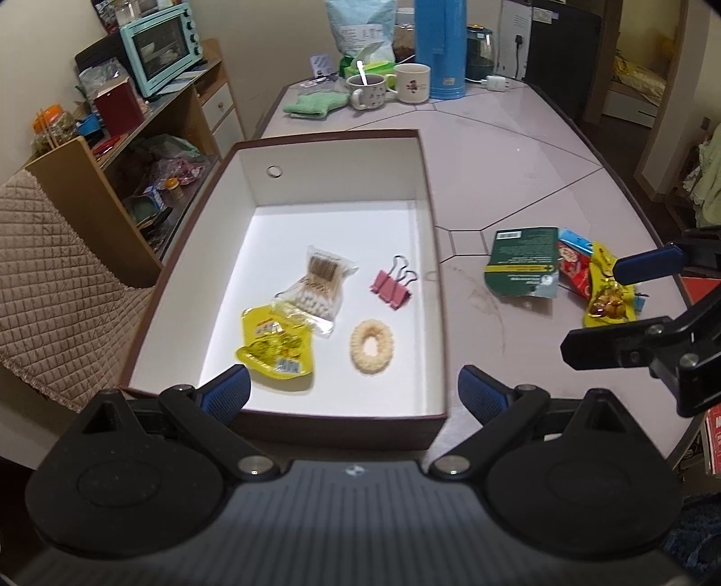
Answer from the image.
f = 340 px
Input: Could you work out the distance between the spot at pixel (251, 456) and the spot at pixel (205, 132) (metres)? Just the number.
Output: 1.39
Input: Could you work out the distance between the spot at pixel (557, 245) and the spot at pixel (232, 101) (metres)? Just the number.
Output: 1.49
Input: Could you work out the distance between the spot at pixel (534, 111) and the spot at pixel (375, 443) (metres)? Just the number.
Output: 0.83
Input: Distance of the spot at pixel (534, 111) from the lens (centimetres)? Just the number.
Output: 67
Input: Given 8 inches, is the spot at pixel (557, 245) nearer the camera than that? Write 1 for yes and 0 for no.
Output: 0
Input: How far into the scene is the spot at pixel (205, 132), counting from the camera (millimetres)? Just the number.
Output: 1139
